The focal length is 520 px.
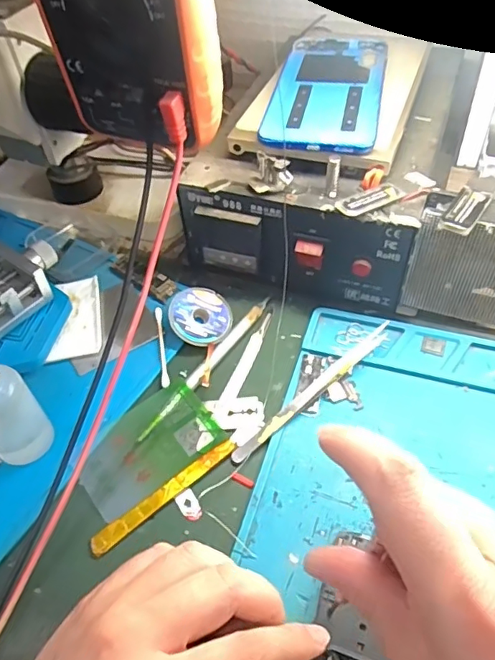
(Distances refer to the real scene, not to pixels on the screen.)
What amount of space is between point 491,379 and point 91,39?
30.4cm

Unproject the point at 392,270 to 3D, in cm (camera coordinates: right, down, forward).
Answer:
(9.7, -4.0, 34.7)

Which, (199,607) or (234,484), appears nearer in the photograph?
(199,607)

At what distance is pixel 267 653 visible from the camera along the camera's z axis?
21.3cm

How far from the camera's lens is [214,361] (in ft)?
1.175

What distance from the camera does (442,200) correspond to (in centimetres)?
33.2

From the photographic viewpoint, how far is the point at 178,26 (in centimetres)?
23.7

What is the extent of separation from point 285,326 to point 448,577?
0.834 ft

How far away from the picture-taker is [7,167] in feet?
1.637

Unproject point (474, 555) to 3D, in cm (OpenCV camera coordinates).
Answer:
(6.1, 6.1, 14.0)

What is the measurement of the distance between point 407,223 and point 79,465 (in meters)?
0.237

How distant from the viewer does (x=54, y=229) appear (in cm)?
45.0

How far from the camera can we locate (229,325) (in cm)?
37.9

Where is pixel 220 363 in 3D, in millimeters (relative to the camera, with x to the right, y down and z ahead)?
(-19, 23, 360)

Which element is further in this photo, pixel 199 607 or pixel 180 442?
pixel 180 442

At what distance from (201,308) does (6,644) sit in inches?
8.93

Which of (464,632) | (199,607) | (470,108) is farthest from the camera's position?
(470,108)

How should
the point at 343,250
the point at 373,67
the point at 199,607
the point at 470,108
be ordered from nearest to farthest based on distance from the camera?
the point at 199,607, the point at 343,250, the point at 373,67, the point at 470,108

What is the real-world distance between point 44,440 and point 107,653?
0.495 ft

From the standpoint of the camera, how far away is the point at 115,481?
12.23 inches

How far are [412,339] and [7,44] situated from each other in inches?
12.72

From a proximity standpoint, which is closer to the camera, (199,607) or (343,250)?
(199,607)

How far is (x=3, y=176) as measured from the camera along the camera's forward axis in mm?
490
